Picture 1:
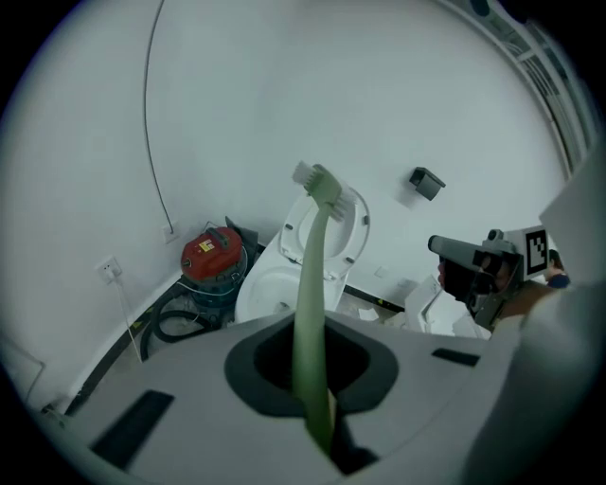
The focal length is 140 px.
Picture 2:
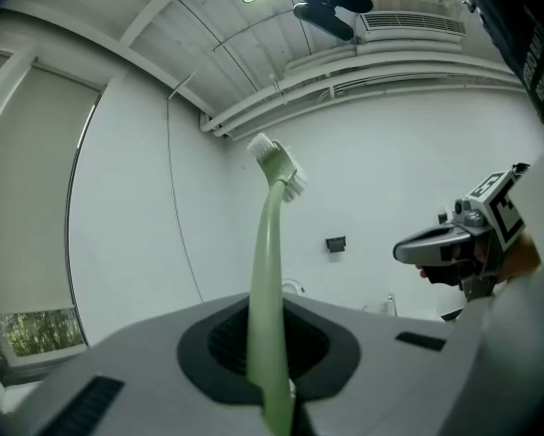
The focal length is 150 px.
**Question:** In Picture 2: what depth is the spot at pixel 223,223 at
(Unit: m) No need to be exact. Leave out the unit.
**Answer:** 1.58

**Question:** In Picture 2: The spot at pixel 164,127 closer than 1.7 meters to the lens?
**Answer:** yes

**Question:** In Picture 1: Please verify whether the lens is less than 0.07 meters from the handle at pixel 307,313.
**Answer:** no

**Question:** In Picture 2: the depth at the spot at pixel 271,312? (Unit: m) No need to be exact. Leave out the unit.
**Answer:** 0.09

